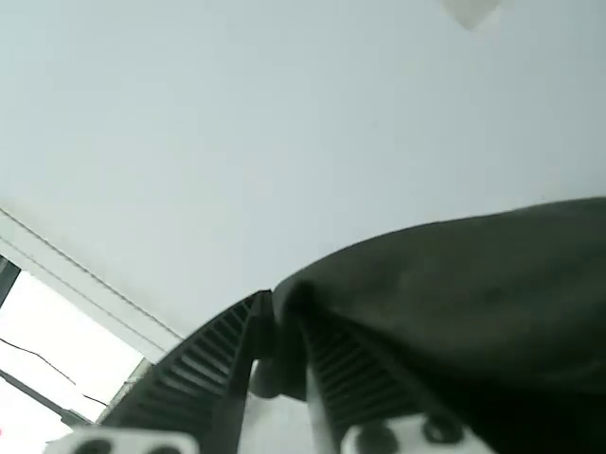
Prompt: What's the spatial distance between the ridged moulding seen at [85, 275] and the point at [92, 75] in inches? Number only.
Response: 10.6

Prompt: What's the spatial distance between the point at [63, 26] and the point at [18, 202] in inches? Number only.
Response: 9.6

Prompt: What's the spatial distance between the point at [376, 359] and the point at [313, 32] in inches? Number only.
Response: 18.3

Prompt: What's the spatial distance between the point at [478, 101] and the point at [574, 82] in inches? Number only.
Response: 4.2

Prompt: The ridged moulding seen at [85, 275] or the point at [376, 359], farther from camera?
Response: ridged moulding seen at [85, 275]

